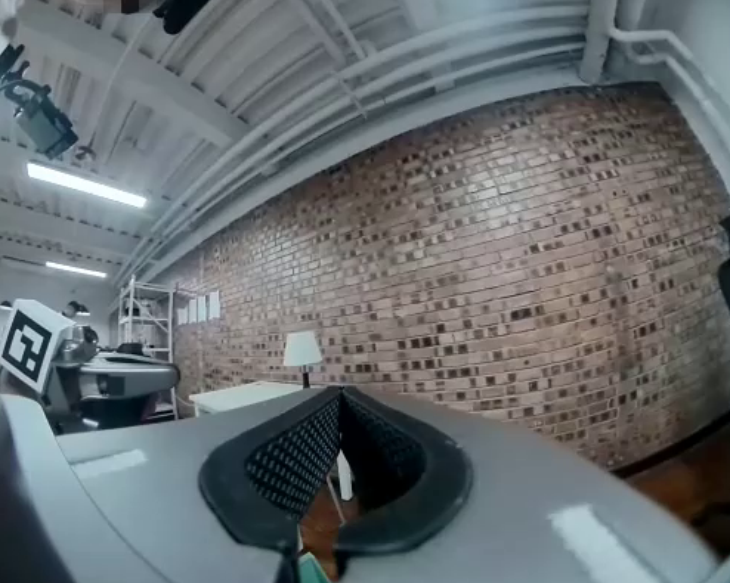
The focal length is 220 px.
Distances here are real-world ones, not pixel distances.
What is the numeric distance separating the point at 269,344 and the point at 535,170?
2109 millimetres

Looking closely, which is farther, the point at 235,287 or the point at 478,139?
the point at 235,287

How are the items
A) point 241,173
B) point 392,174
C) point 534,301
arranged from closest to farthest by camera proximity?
point 534,301 < point 392,174 < point 241,173

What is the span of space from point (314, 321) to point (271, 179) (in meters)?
1.434

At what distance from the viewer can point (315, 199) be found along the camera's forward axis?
1603mm

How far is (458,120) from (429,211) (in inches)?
28.25

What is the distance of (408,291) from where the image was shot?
48.73 inches

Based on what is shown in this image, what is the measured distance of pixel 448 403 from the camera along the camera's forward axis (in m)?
1.075

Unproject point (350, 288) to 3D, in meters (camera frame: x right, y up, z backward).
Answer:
(-0.087, 0.018, -1.383)

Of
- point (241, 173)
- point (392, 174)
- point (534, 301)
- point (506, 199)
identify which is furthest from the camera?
point (241, 173)

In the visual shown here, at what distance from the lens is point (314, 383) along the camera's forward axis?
4.628 ft

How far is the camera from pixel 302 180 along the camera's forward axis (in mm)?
1690

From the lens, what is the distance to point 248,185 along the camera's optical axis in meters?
1.979

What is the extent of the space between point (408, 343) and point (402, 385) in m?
0.240

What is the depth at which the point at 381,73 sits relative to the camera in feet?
3.618

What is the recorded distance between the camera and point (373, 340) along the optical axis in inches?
50.67

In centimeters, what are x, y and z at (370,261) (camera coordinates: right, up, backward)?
(3.3, 18.1, -135.2)

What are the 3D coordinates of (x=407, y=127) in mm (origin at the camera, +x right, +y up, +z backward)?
(320, 1148, -1337)

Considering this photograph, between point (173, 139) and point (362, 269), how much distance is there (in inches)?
85.37

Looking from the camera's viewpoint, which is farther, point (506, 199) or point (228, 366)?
point (228, 366)

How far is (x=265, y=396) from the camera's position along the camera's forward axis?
3.793 ft

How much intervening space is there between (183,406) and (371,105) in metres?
3.730
